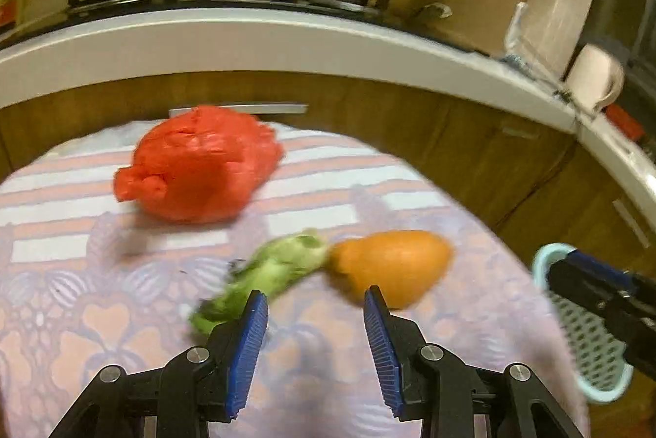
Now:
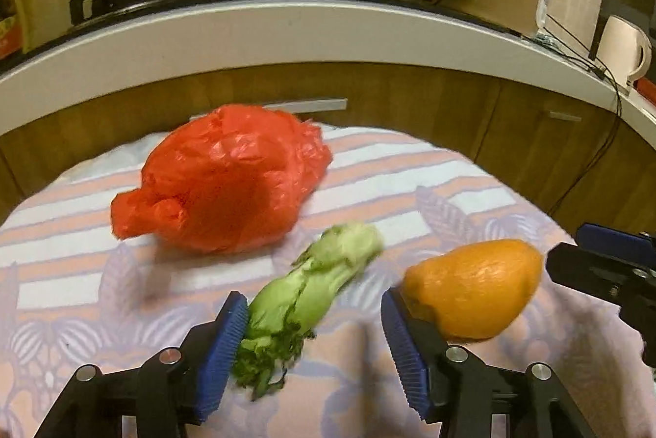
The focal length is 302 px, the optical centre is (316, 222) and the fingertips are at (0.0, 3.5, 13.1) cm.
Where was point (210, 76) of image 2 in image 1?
[191, 76]
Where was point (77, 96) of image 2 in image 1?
[73, 82]
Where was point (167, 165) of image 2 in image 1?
[155, 150]
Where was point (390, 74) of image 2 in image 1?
[350, 86]
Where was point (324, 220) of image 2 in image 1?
[272, 203]
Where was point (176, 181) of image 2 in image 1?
[162, 163]
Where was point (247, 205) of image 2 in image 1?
[211, 186]
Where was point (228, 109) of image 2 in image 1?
[203, 110]
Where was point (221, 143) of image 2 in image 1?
[197, 138]
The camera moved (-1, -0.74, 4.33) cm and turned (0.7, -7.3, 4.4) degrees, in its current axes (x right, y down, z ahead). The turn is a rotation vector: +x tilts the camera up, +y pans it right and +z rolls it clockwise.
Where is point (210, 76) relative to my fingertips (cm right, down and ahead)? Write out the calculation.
Same point in image 1: (191, 76)
Lens distortion: too large to triangulate
Depth ≈ 21.7 cm
Right of the camera ≈ -8.8 cm
Down from the camera ≈ -12.1 cm
From the fingertips = (right, down, depth) − fingertips = (-8.8, -12.1, 21.7) − (0.0, 3.5, 13.1) = (-8.8, -15.6, 8.6) cm
Is that point where the fingertips would close? no
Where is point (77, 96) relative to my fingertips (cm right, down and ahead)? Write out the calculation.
Same point in image 1: (73, 82)
Lens distortion: too large to triangulate
Depth ≈ 17.3 cm
Right of the camera ≈ -19.8 cm
Down from the camera ≈ -10.4 cm
From the fingertips = (right, down, depth) − fingertips = (-19.8, -10.4, 17.3) − (0.0, 3.5, 13.1) = (-19.8, -13.9, 4.2) cm
Is that point where the fingertips would close? no
